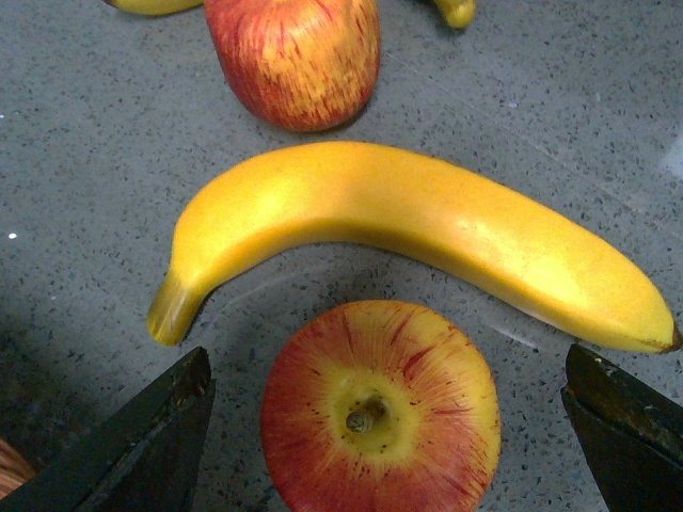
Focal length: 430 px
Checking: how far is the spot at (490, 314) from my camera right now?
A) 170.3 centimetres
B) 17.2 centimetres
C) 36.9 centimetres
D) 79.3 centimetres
B
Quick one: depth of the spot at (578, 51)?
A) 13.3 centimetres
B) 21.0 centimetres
B
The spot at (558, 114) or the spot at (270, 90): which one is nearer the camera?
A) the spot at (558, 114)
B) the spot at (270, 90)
B
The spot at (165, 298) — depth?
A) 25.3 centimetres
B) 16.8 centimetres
B
